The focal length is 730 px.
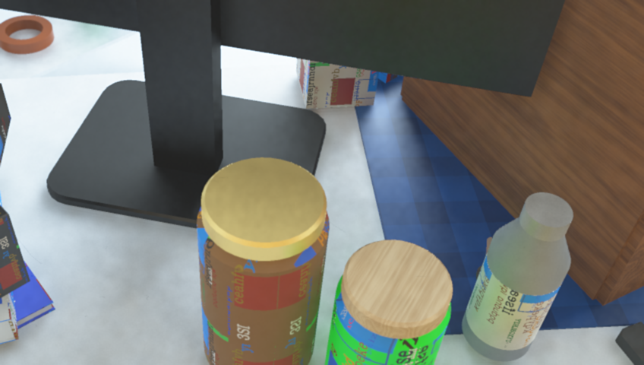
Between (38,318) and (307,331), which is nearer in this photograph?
(307,331)

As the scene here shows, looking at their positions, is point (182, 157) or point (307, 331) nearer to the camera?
point (307, 331)

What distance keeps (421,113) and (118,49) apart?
1563 millimetres

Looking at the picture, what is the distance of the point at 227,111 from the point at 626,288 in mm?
383

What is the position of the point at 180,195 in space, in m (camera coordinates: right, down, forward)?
(-0.119, 0.011, 0.609)

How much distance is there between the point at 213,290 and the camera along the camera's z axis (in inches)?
17.06

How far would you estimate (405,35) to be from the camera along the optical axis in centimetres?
53.3

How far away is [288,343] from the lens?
0.46 metres

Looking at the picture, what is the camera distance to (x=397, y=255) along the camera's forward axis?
438 mm

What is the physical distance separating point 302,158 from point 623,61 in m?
0.28

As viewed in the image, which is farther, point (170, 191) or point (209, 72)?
point (170, 191)

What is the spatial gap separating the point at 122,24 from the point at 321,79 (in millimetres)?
202

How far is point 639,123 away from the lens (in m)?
0.48

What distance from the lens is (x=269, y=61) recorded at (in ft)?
6.89

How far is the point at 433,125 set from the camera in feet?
2.31

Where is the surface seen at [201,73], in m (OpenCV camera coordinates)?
(-0.092, -0.083, 0.554)

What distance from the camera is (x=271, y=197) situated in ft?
1.37
